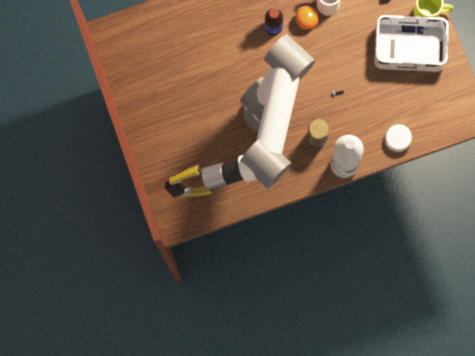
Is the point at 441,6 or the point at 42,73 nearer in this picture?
the point at 441,6

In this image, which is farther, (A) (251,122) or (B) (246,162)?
(A) (251,122)

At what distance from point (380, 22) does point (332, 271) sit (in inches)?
44.28

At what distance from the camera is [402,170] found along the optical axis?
530.2cm

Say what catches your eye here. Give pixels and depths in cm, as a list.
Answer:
- can (398,138): 443.2 cm
- block (174,188): 422.3 cm

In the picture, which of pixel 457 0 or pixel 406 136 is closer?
pixel 406 136

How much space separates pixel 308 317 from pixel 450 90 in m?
1.150

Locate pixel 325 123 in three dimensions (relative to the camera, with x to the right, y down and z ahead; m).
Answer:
(0.273, -0.169, 4.357)

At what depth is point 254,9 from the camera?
4557 millimetres

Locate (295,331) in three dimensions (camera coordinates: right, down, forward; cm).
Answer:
(21.3, 56.8, 519.9)

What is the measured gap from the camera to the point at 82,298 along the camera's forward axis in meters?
5.237

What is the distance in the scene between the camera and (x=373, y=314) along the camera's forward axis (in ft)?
17.075

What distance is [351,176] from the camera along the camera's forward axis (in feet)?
14.592

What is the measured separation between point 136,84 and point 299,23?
1.839ft

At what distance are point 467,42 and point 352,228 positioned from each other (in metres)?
0.849

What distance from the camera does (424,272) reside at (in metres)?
5.229

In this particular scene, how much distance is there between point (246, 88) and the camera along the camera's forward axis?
4508mm

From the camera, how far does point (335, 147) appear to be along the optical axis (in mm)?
4221
